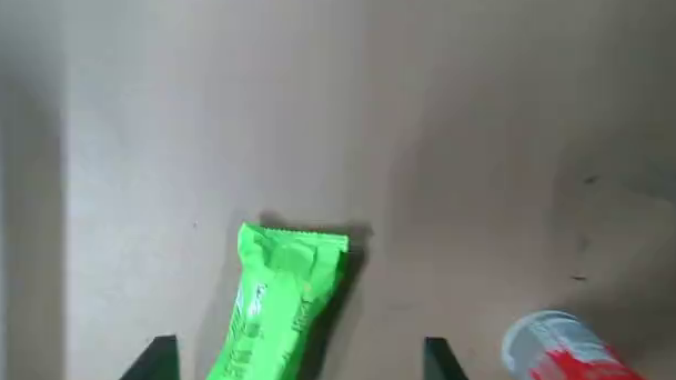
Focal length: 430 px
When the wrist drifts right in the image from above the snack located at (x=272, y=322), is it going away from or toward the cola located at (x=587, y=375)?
toward
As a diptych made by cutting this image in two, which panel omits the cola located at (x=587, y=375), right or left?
left
